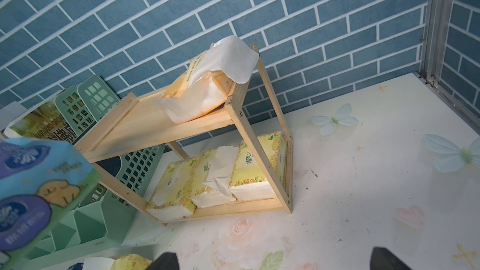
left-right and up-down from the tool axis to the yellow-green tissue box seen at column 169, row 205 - Left by 205 mm / down by 201 mm.
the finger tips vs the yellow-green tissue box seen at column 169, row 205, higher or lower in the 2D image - Lower.
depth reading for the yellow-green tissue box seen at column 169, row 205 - 409 mm.
